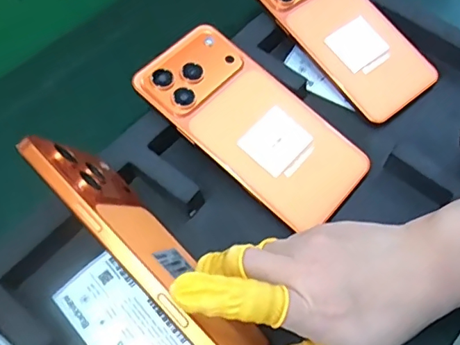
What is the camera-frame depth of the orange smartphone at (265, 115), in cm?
33.7
